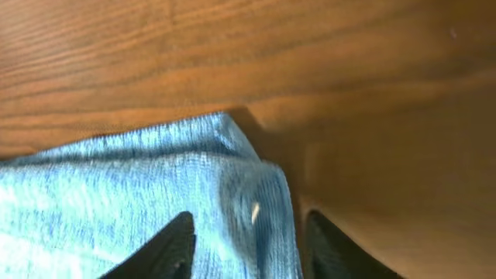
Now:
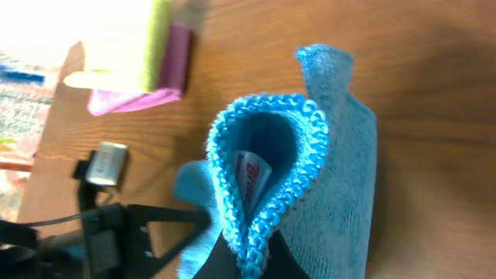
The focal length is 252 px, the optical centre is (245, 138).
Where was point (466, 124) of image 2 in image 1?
[159, 110]
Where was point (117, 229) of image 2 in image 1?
out of view
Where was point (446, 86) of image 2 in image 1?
[146, 73]
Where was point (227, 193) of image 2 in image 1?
moved
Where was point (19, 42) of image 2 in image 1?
out of view
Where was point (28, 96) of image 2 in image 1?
out of view
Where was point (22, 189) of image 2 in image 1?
out of view
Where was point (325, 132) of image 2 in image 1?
moved
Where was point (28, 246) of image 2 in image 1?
out of view
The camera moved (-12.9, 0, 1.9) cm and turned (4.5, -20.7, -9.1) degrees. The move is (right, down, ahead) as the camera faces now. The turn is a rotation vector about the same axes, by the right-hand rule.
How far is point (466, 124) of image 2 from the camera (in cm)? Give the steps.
In image 1: (159, 110)
Lens distortion: small
Without the rotation = (159, 110) rotated by (-4.5, 20.7, 9.1) degrees = (257, 125)
Disparity in x = 257 - 466 = -209 px
Pixels from centre = 257 - 245 = 12 px
Depth = (focal length · move right - pixels from centre · move ahead) / disparity = (252 · (-12.9) - 12 · 1.9) / (-209) = (-3250.8 - 22.8) / (-209) = -3273.6 / (-209) = 15.7 cm
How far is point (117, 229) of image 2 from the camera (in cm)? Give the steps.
In image 1: out of view, so can't triangulate
Estimated depth ≈ 19.9 cm
